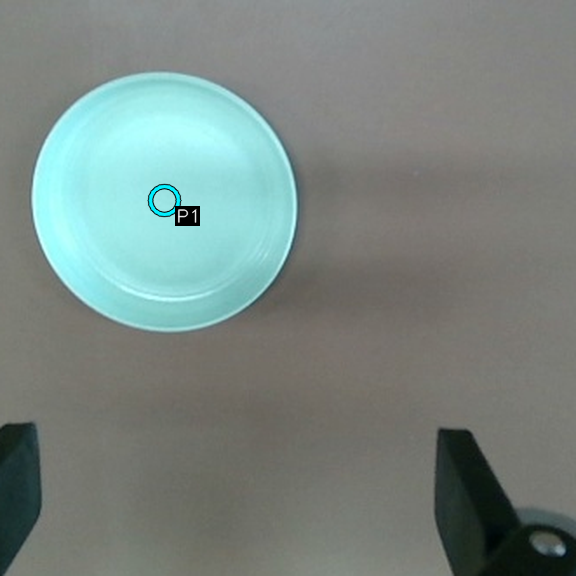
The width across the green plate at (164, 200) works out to 20 centimeters.
